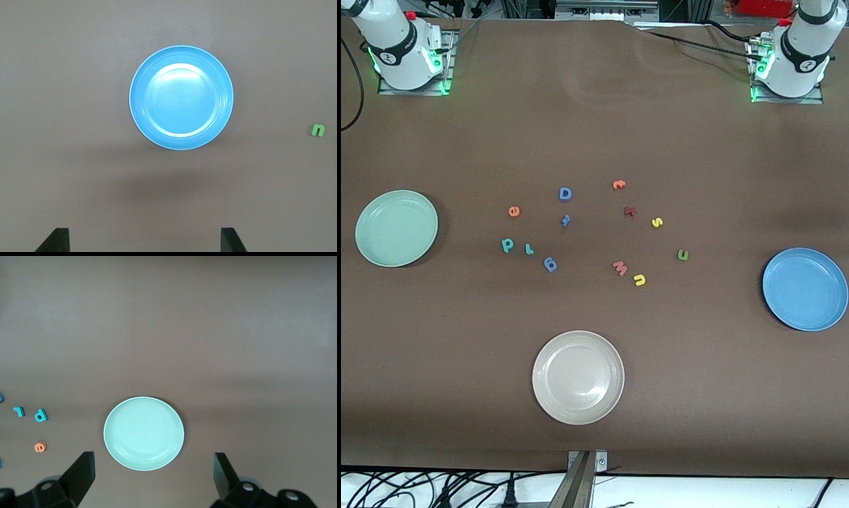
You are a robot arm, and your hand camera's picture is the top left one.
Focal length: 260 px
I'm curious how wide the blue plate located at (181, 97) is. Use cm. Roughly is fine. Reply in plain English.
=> The blue plate located at (181, 97) is approximately 20 centimetres in width.
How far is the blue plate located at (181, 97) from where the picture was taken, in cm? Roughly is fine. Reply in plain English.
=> Relative to the camera, the blue plate located at (181, 97) sits at a depth of 51 centimetres.
